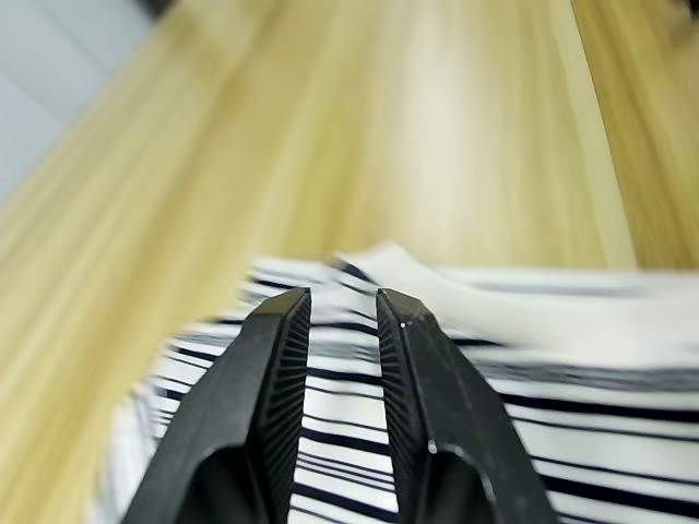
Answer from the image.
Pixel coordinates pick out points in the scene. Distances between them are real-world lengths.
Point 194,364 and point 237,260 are 0.080 m apart.
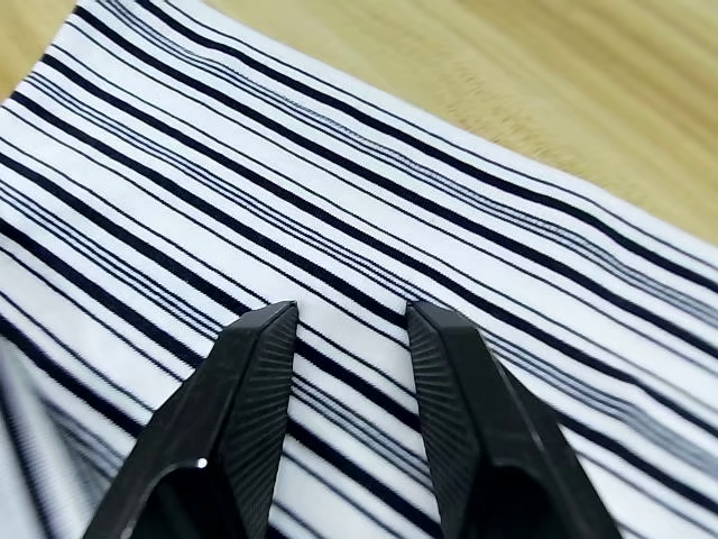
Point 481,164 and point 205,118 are 0.102 m apart.
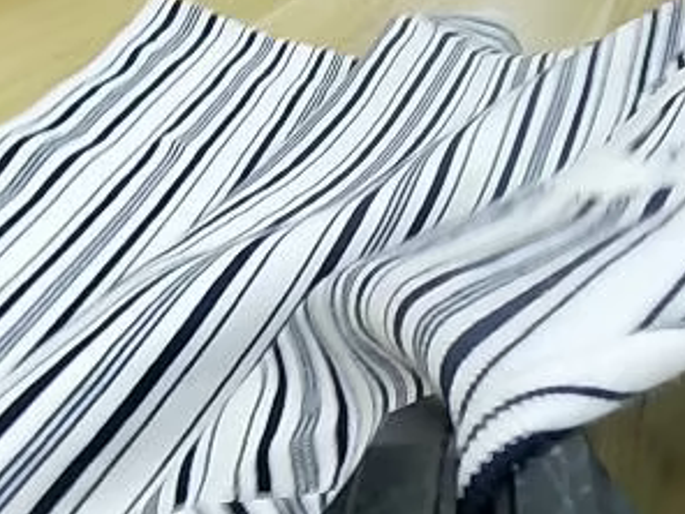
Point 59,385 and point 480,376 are 0.132 m apart.
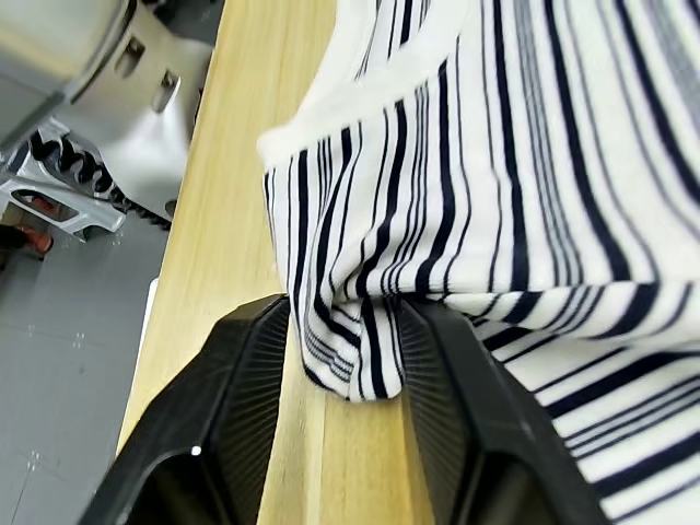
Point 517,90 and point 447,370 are 0.093 m apart.
